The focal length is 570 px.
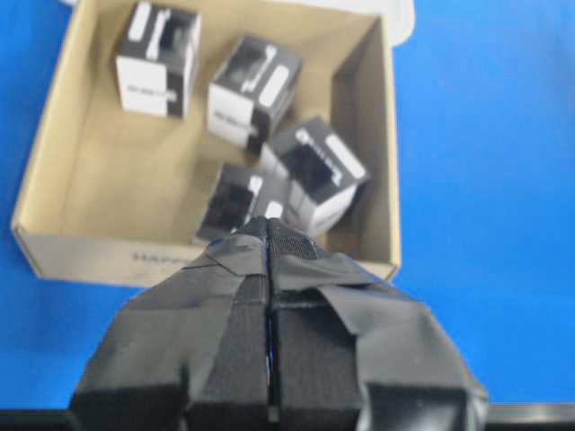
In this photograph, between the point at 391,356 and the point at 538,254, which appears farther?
the point at 538,254

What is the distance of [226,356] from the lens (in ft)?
0.28

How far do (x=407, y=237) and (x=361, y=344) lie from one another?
12.28 inches

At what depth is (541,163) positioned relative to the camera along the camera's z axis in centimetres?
43.6

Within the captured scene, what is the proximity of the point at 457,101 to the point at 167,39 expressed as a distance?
0.23m

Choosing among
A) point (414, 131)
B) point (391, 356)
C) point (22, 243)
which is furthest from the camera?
point (414, 131)

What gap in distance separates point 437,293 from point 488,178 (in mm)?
107

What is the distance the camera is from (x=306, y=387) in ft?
0.26

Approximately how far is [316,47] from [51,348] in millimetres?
272

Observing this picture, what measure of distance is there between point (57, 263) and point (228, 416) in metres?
0.27

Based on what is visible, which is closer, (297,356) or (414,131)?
(297,356)

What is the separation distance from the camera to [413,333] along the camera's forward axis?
3.39 inches

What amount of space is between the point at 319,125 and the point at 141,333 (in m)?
0.28

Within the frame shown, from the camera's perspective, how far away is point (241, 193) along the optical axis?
33.9 cm

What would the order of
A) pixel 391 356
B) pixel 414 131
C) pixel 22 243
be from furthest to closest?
pixel 414 131 → pixel 22 243 → pixel 391 356

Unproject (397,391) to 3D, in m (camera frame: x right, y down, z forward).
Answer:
(0.016, 0.024, 0.077)

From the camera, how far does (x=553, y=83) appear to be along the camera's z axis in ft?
1.58

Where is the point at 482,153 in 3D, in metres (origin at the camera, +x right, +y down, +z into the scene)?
(0.156, -0.044, 0.432)

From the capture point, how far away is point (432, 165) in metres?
0.42

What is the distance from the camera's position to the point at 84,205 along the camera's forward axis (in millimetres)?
361

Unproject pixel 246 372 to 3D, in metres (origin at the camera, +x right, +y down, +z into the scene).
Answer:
(-0.004, 0.023, 0.082)

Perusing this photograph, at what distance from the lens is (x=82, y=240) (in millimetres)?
292

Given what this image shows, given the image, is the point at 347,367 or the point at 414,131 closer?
the point at 347,367
